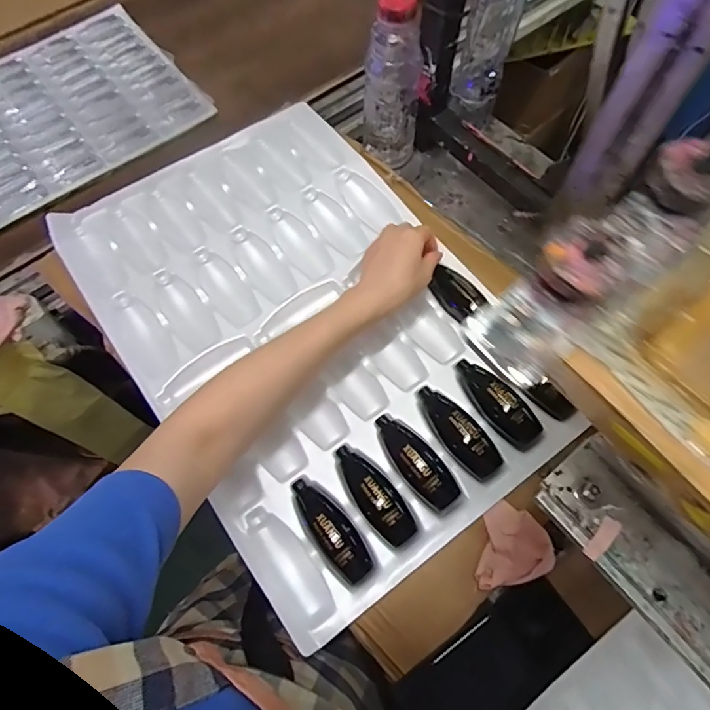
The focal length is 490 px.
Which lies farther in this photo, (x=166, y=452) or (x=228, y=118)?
(x=228, y=118)

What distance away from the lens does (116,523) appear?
0.279m

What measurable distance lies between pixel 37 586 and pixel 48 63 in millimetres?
913

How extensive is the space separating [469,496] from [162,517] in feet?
0.895

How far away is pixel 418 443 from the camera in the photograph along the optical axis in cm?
46.0

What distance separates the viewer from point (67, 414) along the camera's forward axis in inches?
30.81

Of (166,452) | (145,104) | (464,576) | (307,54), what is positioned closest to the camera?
(166,452)

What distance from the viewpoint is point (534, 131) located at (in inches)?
51.53

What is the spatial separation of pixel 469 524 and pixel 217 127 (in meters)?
0.704

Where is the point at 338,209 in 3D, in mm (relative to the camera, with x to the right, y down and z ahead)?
(-20, -178, 592)

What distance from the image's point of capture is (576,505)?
0.822ft

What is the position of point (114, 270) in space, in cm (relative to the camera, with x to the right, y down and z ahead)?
(-27.3, -9.7, 55.3)

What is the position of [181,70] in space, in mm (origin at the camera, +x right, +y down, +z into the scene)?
(-283, -466, 794)

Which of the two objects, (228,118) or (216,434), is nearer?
(216,434)

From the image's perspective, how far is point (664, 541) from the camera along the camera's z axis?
0.243 meters

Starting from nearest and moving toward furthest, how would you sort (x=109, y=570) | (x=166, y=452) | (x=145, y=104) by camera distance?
(x=109, y=570), (x=166, y=452), (x=145, y=104)

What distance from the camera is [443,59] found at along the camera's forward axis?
0.554 metres

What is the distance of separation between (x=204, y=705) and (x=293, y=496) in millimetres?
224

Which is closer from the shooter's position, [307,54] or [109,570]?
[109,570]

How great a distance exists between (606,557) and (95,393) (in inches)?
30.26

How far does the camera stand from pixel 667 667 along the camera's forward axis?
390 millimetres

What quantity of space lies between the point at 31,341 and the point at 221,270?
293 millimetres

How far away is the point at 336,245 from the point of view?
0.569 meters
